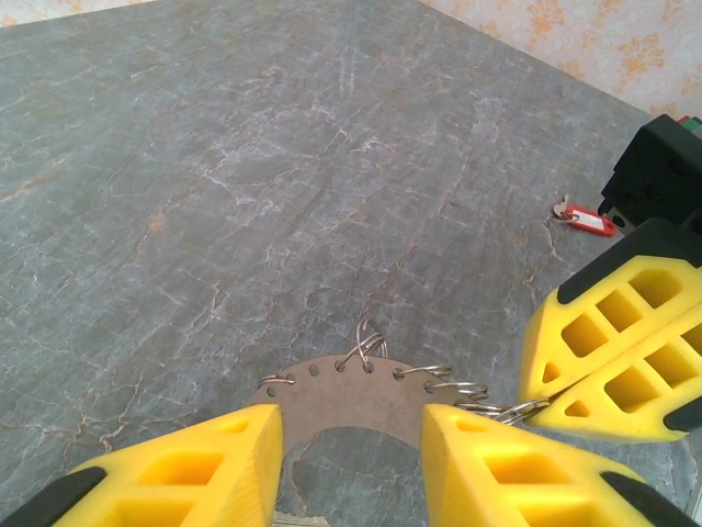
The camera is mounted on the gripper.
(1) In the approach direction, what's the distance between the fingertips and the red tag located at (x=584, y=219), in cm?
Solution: 29.1 cm
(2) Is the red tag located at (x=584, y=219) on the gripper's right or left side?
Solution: right
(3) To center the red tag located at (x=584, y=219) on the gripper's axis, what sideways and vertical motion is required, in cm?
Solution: right: 20.4 cm, then down: 5.6 cm
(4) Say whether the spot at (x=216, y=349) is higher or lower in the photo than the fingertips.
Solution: higher
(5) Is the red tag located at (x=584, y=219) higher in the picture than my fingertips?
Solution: yes
